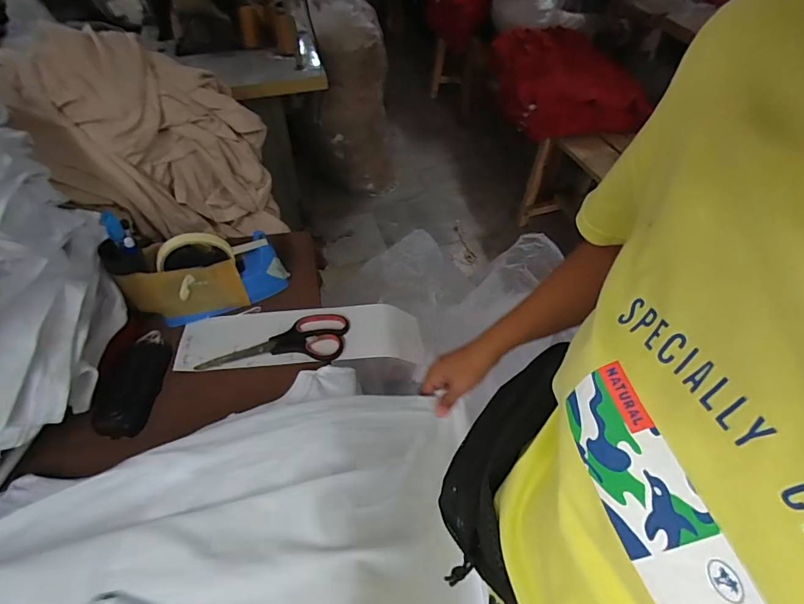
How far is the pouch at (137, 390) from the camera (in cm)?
50.2
